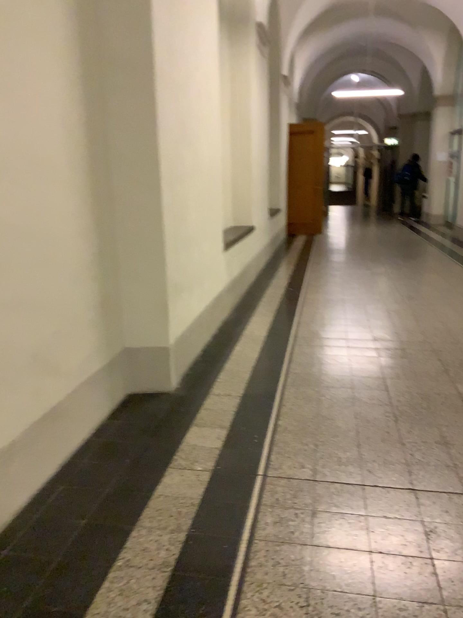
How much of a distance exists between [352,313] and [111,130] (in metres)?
2.88

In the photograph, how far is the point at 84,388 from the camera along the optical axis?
2.56m

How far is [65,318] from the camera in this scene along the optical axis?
2348 mm

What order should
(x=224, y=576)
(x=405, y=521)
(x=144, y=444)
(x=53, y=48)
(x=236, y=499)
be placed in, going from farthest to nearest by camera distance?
(x=144, y=444), (x=53, y=48), (x=236, y=499), (x=405, y=521), (x=224, y=576)

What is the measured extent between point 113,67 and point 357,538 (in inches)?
98.9

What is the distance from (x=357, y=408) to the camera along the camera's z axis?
286 centimetres

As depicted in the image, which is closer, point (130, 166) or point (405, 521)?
point (405, 521)

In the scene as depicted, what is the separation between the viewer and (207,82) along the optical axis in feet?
11.7

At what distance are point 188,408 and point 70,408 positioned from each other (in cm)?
75

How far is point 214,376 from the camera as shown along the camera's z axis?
3.38 m

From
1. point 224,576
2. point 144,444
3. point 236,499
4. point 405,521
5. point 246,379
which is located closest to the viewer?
point 224,576

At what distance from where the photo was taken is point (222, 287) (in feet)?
14.6

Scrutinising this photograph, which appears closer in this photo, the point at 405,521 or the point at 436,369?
the point at 405,521

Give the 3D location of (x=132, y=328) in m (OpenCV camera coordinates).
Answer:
(-0.57, 0.15, 3.00)

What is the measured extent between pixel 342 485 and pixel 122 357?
4.82 ft

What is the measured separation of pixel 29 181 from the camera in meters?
2.02

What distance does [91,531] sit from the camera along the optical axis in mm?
1886

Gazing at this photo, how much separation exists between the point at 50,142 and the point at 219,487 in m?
1.62

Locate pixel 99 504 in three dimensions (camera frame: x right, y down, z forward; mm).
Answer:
(-525, 806, 2039)

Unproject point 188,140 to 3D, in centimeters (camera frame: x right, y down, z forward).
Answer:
(-28, -108, 340)

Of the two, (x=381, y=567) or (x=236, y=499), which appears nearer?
(x=381, y=567)

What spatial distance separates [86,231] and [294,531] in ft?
5.46

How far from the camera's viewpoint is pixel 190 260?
354 cm
